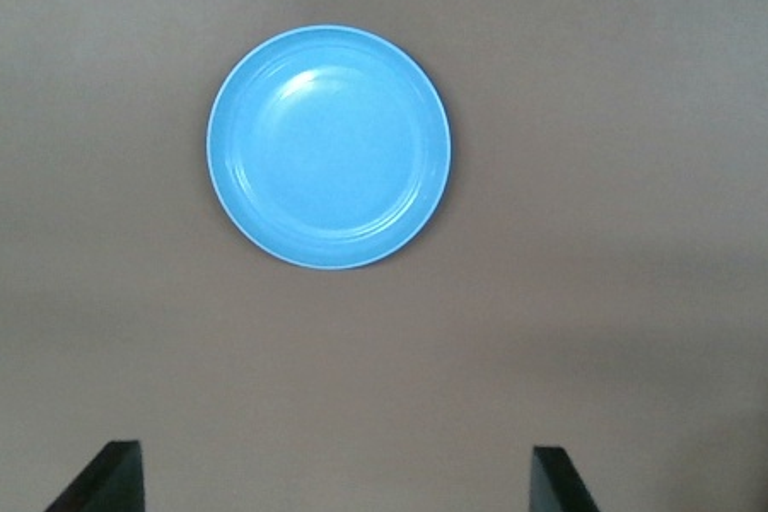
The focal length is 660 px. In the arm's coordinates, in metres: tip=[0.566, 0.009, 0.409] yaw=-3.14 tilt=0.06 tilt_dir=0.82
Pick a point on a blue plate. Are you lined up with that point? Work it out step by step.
Blue plate: pixel (326, 125)
Spot straight below the gripper: (388, 215)
Error right in the image: about -0.051 m
Error up in the image: about 0.076 m
Image right, in the arm's axes = (cos(yaw), sin(yaw)) = (cos(-3.14), sin(-3.14)) = (-1.000, -0.002)
Image up, in the arm's axes = (-sin(yaw), cos(yaw)) = (0.002, -1.000)
Move = error right * image right + error up * image up = -0.051 * (-1.000, -0.002) + 0.076 * (0.002, -1.000) = (0.051, -0.076) m
New position = tip + move = (0.566, 0.009) + (0.051, -0.076) = (0.617, -0.067) m
Distance to move = sqrt(0.051^2 + (-0.076)^2) = 0.092 m
Lined up (within 0.02 m)? 0.092 >= 0.02, so no
